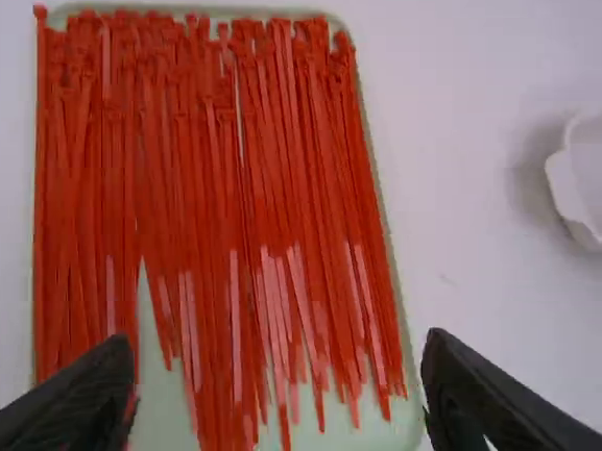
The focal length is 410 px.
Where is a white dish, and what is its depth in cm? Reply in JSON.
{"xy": [576, 191], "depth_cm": 33.6}
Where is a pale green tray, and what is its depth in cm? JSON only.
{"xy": [393, 425], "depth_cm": 29.8}
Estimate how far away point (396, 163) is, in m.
0.360
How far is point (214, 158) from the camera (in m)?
0.317
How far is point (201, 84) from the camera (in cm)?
33.5
